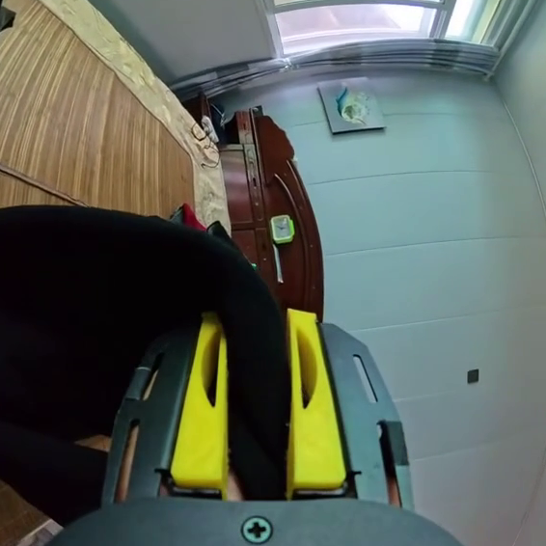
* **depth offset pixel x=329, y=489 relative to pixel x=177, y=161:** -1.23 m
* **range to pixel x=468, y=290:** 1.70 m
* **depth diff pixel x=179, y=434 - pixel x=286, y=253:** -1.83 m
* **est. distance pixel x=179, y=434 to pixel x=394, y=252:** 2.01 m
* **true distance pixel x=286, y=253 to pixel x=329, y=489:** 1.85 m
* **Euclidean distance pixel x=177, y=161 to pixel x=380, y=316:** 1.58 m
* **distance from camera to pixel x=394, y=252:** 1.85 m
